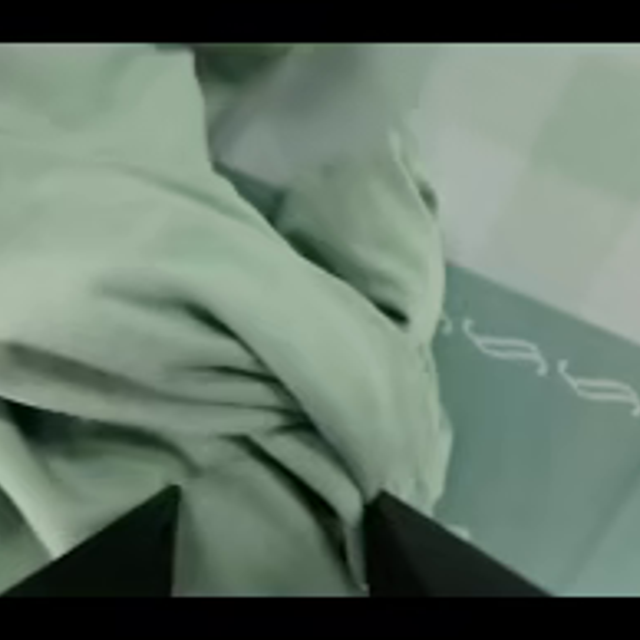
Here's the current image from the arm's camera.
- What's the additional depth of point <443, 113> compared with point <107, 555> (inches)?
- about 4.5 inches
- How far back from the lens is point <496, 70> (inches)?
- about 9.9 inches
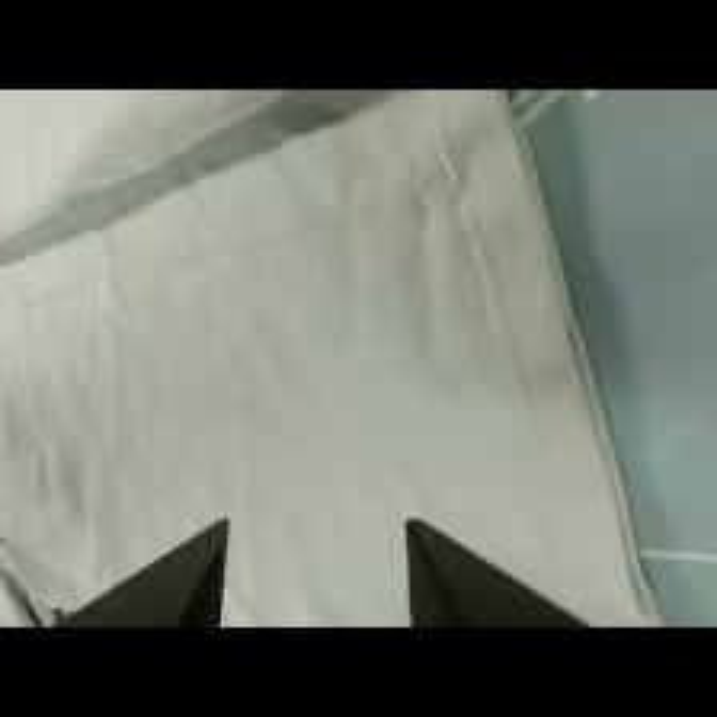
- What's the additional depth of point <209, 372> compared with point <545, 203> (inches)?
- about 4.7 inches
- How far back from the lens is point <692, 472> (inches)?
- about 7.1 inches
